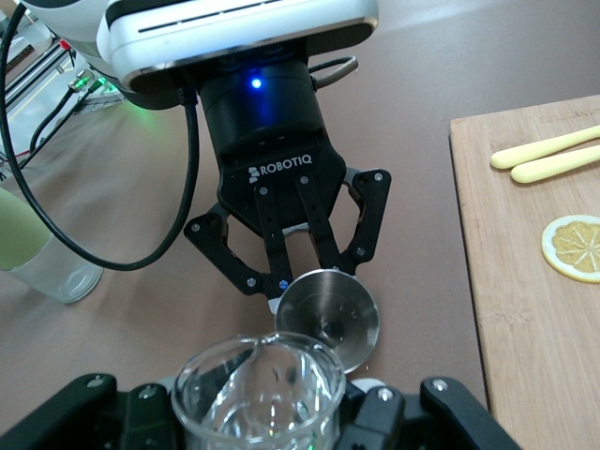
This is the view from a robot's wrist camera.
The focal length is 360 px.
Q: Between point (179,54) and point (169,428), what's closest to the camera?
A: point (169,428)
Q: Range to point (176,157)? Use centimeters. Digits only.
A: 59.3
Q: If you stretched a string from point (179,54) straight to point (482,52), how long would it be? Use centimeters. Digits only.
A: 49.1
